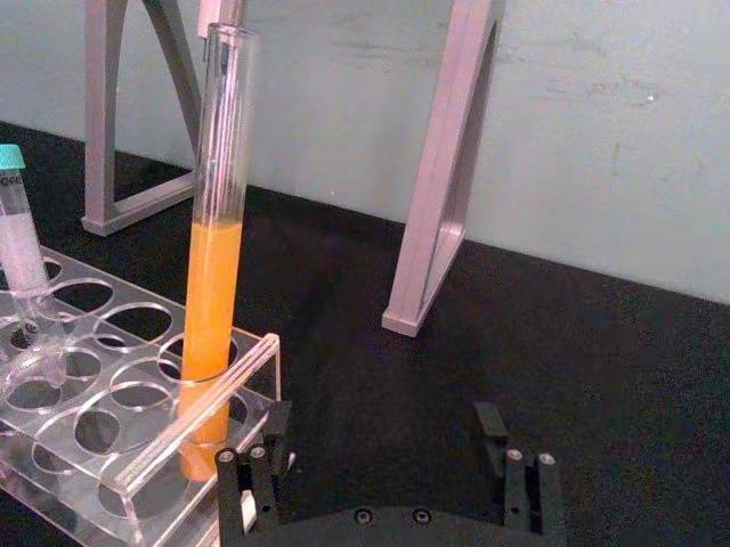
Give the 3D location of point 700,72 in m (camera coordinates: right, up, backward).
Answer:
(0.248, 0.148, -0.326)

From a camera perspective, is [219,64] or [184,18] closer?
[219,64]

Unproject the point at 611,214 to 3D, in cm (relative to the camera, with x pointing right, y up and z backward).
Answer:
(21.9, 5.2, -39.1)

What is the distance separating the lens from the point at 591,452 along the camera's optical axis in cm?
23.9

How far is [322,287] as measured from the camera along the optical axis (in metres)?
0.350

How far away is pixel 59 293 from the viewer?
30.8 centimetres

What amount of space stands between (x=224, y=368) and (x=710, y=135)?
38.7cm

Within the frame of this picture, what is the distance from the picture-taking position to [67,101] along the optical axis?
0.572 m

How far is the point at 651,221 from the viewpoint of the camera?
382 millimetres

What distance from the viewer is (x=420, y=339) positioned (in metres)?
0.307

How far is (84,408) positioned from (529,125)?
0.374 meters

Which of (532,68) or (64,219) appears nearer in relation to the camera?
(532,68)

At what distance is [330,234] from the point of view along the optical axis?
1.409ft

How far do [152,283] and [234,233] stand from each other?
0.647ft

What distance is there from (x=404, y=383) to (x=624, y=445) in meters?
0.125

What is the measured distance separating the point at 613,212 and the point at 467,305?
165 mm

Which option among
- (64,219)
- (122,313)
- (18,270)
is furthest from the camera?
(64,219)

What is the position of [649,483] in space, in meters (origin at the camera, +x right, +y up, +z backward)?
(0.146, -0.107, -0.226)

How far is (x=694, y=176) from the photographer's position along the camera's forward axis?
0.356m

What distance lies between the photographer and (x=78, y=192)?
1.492 feet

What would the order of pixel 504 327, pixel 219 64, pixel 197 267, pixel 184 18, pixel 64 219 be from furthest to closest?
pixel 184 18
pixel 64 219
pixel 504 327
pixel 197 267
pixel 219 64

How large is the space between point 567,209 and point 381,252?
17.2 centimetres
